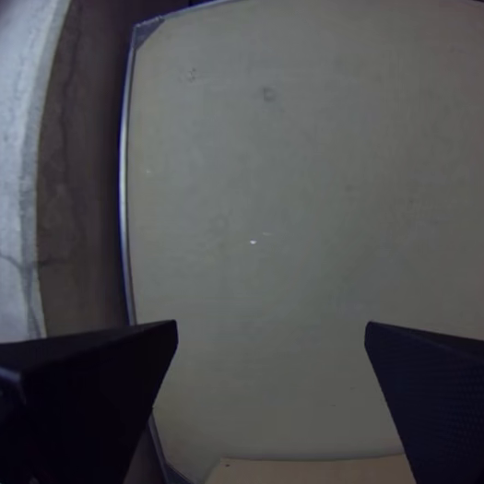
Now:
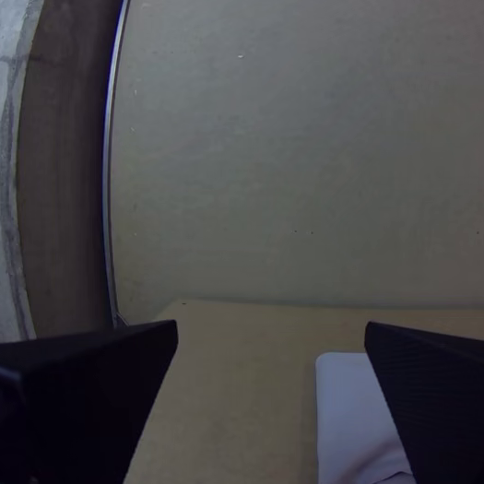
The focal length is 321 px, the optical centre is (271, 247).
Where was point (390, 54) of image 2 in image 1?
[403, 230]
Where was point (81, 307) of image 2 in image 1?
[136, 468]
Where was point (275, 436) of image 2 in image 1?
out of view
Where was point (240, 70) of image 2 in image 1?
[255, 267]
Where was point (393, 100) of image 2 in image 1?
[407, 281]
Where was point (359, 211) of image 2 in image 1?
[377, 389]
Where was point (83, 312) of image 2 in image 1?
[138, 471]
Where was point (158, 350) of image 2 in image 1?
on the gripper
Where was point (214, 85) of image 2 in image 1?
[231, 284]
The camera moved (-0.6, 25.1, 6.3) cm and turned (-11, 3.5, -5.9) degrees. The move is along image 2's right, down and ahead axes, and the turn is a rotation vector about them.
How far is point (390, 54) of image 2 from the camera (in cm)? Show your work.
Match in image 1: (403, 230)
Lens distortion: too large to triangulate
Estimated depth ≈ 49.5 cm
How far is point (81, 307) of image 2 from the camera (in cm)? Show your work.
Match in image 1: (136, 468)
Lens distortion: too large to triangulate
Estimated depth ≈ 58.5 cm
